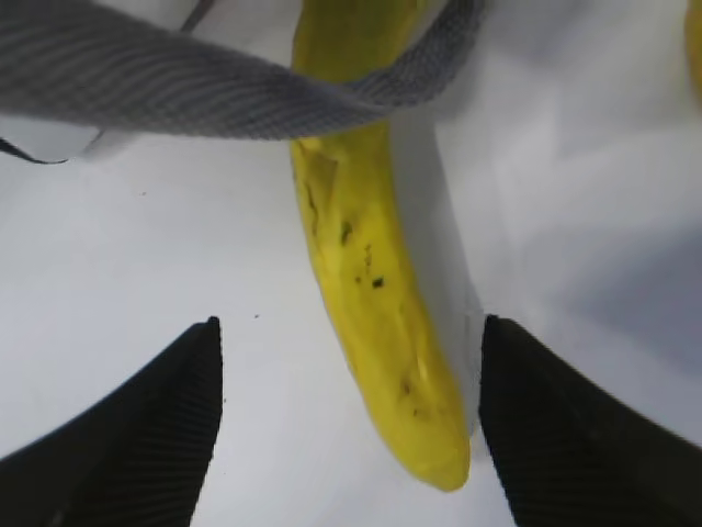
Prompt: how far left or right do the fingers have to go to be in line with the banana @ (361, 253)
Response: Just about 0.005 m right.

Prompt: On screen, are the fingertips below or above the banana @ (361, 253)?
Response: The fingertips appear below the banana @ (361, 253) in the 2D image.

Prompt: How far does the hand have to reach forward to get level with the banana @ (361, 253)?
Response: The banana @ (361, 253) is 0.051 m ahead.

